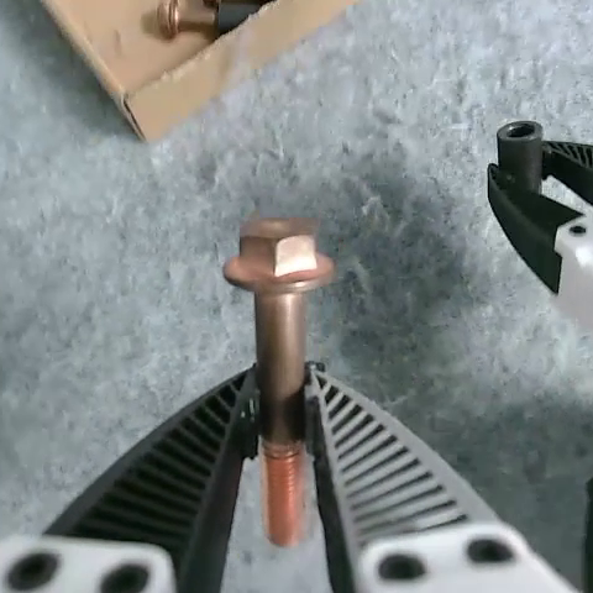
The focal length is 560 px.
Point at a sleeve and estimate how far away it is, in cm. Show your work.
Location: (518, 145)
Edge pixels: (520, 121), (520, 183)
Apparent size = 183 - 121 = 62 px
True size ~ 2.7 cm
Depth = focal length * true size / apparent size = 560 * 2.7 / 62 = 24.4 cm
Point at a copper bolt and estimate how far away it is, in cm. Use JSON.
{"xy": [281, 335], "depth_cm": 11.6}
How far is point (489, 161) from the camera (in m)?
0.310
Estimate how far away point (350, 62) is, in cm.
32.0
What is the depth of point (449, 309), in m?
0.295
